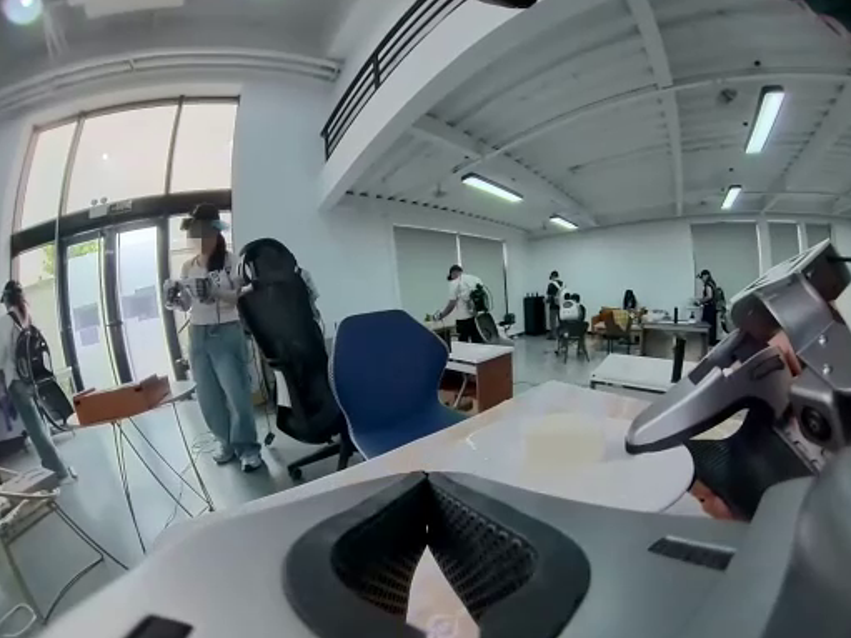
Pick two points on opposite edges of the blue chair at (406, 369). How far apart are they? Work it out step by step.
Real size ≈ 42.1 cm
Edge pixels: (337, 396), (446, 355)
Size in pixels = √((446 - 337)² + (396 - 355)²) = 116 px
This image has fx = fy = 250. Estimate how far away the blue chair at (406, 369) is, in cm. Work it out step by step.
Distance = focal length · real size / size in pixels = 250 · 42.1 / 116 = 90.7 cm
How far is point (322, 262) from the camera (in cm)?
323.6
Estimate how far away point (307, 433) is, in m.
0.960
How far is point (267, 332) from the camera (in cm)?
95.5
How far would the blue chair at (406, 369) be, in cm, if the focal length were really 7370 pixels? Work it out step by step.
Distance = focal length · real size / size in pixels = 7370 · 42.1 / 116 = 2674.8 cm
